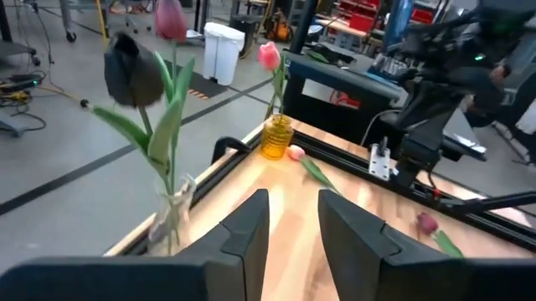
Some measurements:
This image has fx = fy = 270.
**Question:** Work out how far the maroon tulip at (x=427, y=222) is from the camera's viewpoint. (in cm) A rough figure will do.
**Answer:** 57 centimetres.

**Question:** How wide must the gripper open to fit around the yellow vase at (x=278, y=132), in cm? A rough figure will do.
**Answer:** 7 centimetres.

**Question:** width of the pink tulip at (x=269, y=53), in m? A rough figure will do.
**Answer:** 0.03 metres.

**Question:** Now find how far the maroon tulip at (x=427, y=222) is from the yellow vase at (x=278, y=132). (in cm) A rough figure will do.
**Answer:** 37 centimetres.

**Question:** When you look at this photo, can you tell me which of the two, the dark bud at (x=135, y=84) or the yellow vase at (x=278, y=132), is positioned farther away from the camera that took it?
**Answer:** The yellow vase.

